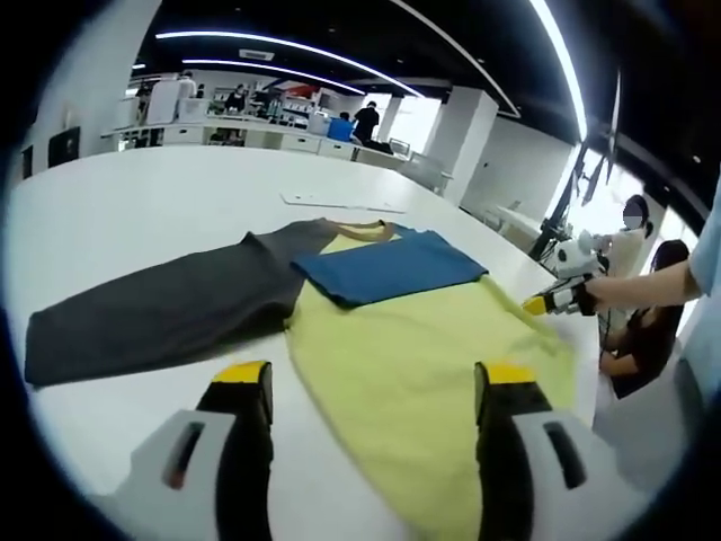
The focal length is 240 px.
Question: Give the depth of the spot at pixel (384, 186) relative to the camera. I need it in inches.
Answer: 30.1in

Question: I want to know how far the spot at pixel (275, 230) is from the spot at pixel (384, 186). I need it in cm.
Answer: 53.0cm

